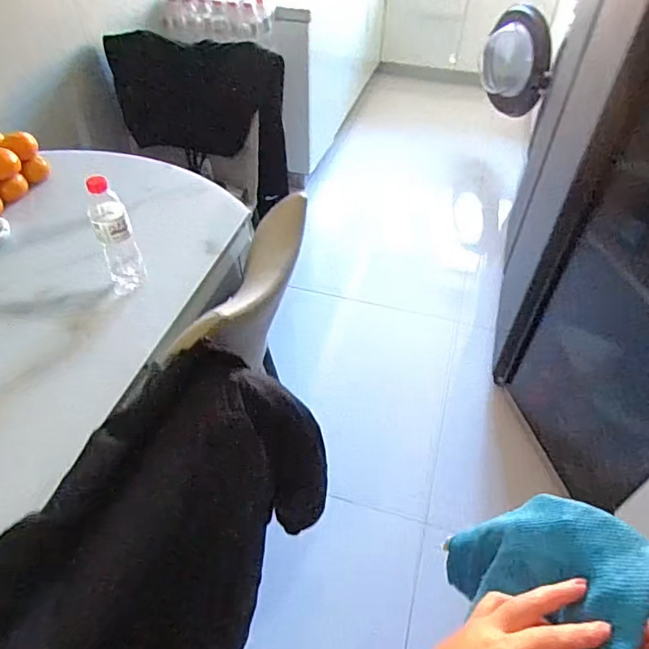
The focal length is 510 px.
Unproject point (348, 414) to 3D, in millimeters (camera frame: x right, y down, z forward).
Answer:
(130, 489, 2761)

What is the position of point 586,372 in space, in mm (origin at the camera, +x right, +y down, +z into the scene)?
(647, 118, 1250)

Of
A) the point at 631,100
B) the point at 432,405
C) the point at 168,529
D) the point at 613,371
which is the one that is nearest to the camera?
the point at 168,529

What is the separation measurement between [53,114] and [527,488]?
1.937 meters

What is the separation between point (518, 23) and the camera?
231.4cm

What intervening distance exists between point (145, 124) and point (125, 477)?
1440 millimetres

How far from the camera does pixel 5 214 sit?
1085 mm

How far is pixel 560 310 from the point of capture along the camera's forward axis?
1303mm

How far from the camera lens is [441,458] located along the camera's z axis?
8.520 feet

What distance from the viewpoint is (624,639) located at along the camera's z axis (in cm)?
32.2

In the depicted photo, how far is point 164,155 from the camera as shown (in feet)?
5.683

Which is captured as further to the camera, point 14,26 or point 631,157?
point 14,26

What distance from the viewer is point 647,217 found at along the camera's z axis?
1018 mm

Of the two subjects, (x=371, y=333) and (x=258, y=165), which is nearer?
(x=258, y=165)

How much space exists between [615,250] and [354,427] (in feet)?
6.037

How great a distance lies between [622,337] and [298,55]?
1.605 meters

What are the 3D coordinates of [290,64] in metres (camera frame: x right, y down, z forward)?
(-0.135, -1.031, 2.011)

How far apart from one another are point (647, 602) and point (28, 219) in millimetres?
1214

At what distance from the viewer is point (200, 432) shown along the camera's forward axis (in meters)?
0.632

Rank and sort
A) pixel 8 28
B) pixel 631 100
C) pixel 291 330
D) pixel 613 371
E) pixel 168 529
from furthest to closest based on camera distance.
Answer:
pixel 291 330
pixel 8 28
pixel 613 371
pixel 631 100
pixel 168 529

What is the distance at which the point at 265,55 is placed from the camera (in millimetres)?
1484

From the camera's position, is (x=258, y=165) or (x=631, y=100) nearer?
(x=631, y=100)

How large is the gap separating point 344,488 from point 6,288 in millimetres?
2016
